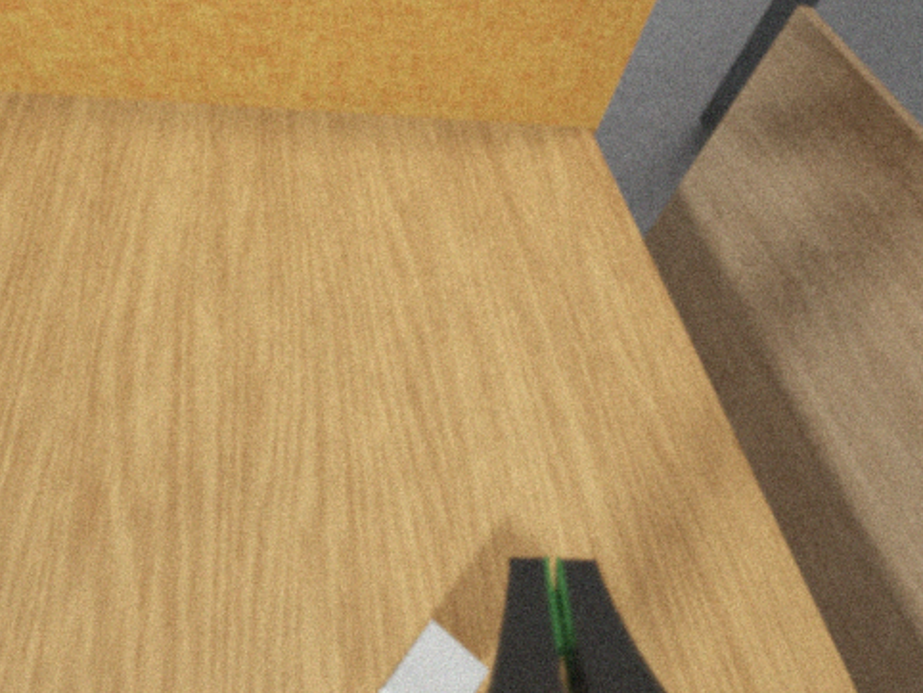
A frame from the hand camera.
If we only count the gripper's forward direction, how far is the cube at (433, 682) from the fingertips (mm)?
It's 175 mm.
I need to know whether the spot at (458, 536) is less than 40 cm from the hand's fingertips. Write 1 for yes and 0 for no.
1
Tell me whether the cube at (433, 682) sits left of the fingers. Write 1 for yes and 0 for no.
1
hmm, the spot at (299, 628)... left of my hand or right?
Confirmed: left.
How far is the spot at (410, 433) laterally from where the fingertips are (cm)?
Approximately 8.2 cm to the left.
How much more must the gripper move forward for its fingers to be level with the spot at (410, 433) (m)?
About 0.307 m along the axis.
